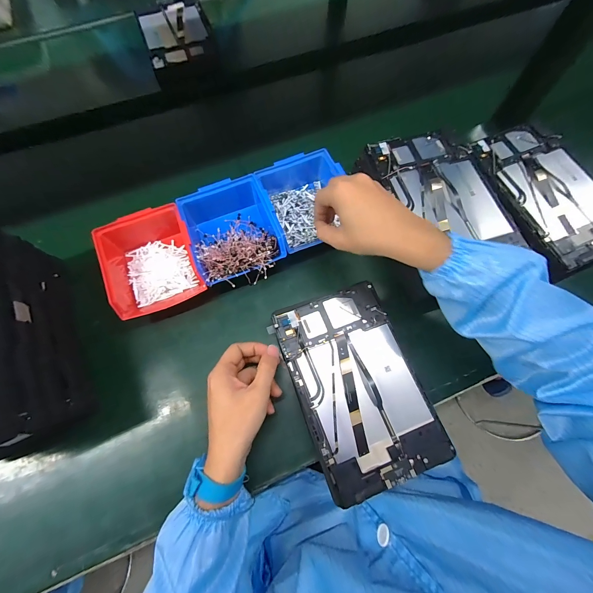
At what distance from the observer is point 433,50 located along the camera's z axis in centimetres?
68.4

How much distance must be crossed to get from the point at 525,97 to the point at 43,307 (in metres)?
0.772

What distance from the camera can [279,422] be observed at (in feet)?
1.195

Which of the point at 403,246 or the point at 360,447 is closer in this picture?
the point at 403,246

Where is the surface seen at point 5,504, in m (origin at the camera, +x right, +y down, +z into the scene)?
(-0.347, 0.248, 0.329)

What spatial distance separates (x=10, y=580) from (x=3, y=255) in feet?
1.205

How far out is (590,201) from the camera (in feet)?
1.348

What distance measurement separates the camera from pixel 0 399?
0.822 feet

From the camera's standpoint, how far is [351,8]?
0.832m

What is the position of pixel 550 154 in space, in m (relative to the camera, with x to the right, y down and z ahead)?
(0.398, -0.222, 0.431)

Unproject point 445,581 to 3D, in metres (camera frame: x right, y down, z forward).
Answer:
(0.125, 0.238, 0.231)

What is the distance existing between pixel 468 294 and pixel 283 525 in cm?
43.6

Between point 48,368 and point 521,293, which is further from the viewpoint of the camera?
point 48,368

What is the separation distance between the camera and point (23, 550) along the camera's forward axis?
0.318 m

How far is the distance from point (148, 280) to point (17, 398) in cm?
19.6

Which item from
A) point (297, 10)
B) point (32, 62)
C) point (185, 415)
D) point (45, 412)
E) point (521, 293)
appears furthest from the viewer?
point (297, 10)

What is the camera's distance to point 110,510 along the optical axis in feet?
1.075

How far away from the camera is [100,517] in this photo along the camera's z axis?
32.5cm

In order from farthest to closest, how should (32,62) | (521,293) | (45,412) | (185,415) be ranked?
(32,62) > (185,415) > (45,412) > (521,293)

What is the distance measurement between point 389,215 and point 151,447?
1.311ft

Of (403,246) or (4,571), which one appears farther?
(4,571)

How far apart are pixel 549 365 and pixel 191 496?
0.380 metres

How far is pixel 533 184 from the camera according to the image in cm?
41.9
